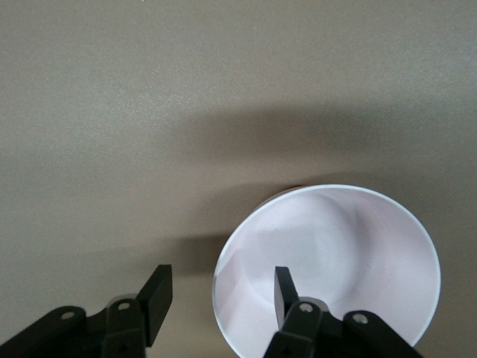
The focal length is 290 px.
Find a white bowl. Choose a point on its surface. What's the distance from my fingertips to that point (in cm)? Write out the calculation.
Where the fingertips would meet: pixel (222, 291), depth ≈ 16.4 cm
White bowl: pixel (355, 251), depth ≈ 18.4 cm
Ahead = object depth − fingertip depth = 18.4 − 16.4 = 2.0 cm
Right of the fingertips ≈ 8.4 cm
Down from the fingertips ≈ -1.8 cm
Distance = √(ahead² + right² + down²) = √(2.0² + 8.4² + (-1.8)²) = 8.8 cm
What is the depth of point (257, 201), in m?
0.18
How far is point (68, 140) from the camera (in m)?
0.17
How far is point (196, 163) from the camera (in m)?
0.17
